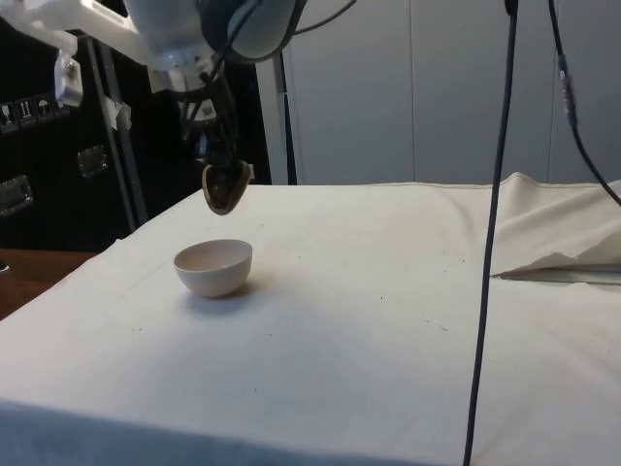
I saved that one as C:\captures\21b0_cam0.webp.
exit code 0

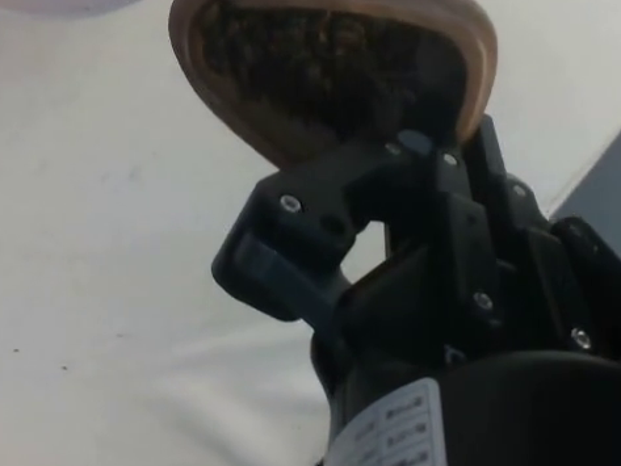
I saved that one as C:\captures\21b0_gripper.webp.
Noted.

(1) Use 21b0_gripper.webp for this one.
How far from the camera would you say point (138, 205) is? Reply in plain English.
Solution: It's 47 centimetres away.
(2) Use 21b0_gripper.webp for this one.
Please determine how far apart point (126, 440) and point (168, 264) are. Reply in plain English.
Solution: Around 23 centimetres.
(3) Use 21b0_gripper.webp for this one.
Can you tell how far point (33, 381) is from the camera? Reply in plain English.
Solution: Looks like 56 centimetres.
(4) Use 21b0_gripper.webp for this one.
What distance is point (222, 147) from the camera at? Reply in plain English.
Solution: Point (222, 147) sits about 47 centimetres away.
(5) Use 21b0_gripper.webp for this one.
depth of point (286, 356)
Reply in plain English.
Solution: Its depth is about 70 centimetres.
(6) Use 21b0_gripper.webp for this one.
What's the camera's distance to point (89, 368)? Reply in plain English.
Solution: It's roughly 58 centimetres from the lens.
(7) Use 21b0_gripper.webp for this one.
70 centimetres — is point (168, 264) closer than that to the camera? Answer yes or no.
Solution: yes
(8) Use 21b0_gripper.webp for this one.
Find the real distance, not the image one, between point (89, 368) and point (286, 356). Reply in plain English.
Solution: Just about 18 centimetres.
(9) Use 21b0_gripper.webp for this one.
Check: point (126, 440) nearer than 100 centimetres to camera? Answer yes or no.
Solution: yes
